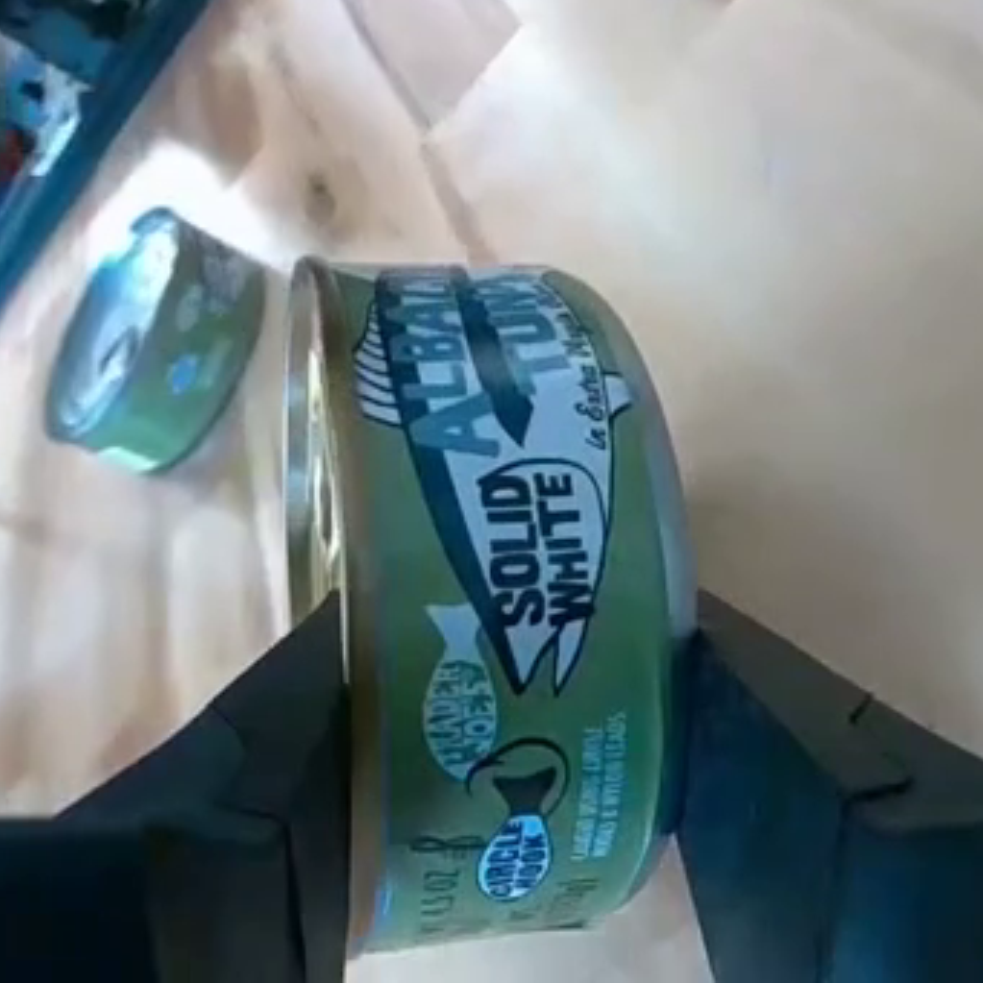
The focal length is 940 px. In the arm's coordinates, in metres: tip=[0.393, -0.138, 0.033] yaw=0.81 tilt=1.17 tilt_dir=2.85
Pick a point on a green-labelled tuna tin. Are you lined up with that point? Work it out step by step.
Green-labelled tuna tin: at (162, 332)
Spot straight below the gripper: (713, 722)
Gap right in the image ≈ -0.135 m
Gap up in the image ≈ 0.148 m
Image right, in the arm's axes = (cos(yaw), sin(yaw)) = (cos(0.81), sin(0.81)) = (0.689, 0.724)
Image up, in the arm's axes = (-sin(yaw), cos(yaw)) = (-0.724, 0.689)
Move = gap right × image right + gap up × image up = -0.135 × (0.689, 0.724) + 0.148 × (-0.724, 0.689) = (-0.200, 0.004) m
New position = tip + move = (0.393, -0.138) + (-0.200, 0.004) = (0.193, -0.134) m
Length of the move = √((-0.200)² + 0.004²) = 0.200 m
Lined up (within 0.02 m)? 0.200 ≥ 0.02, so no
